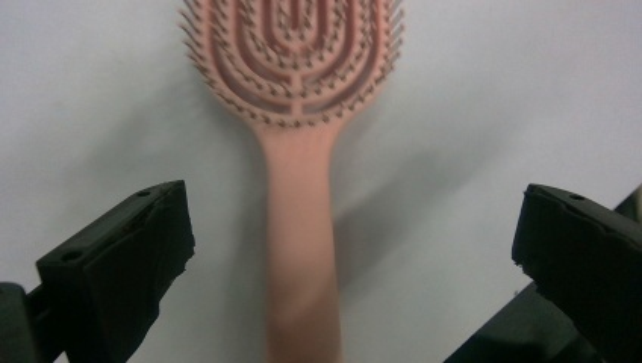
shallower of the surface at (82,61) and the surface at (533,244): the surface at (533,244)
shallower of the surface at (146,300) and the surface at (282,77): the surface at (146,300)
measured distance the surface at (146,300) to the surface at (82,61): 101 mm
